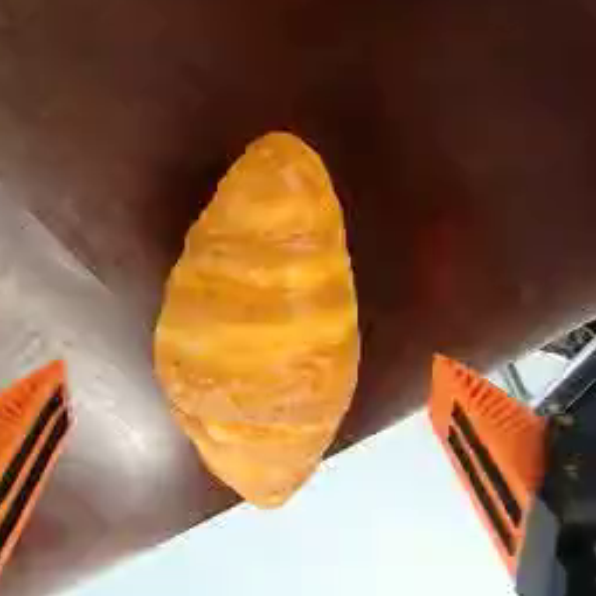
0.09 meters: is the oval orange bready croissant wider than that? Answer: nope
